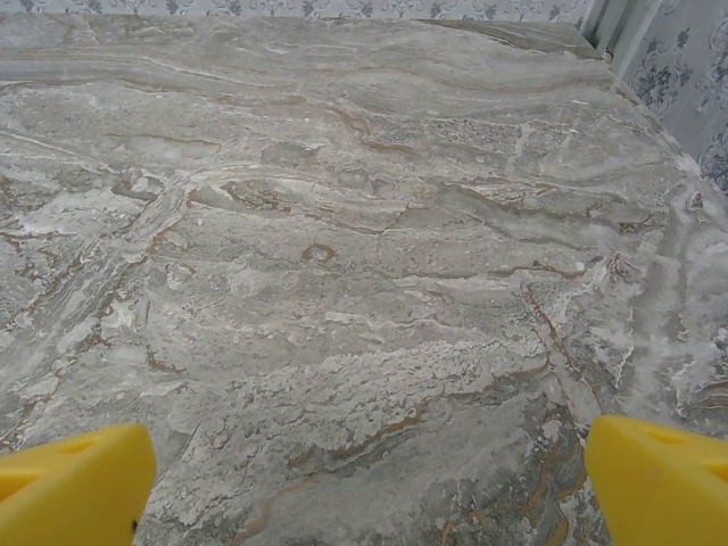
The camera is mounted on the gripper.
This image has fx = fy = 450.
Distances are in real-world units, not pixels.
Prompt: Between the spot at (x=412, y=406) and the spot at (x=514, y=436), what's the distance?
Response: about 1.5 inches

Prompt: Along the viewing direction, how far away is the spot at (x=465, y=421)?
Response: about 6.4 inches

Prompt: Looking at this photo, is the spot at (x=642, y=395) farther from the camera than the spot at (x=569, y=174)?
Response: no

Prompt: How far away does the spot at (x=59, y=98) sit from the point where this was shot?
Response: about 10.9 inches

Prompt: Would you say the spot at (x=412, y=406) lies more than 4 inches from where the camera is?
Response: yes

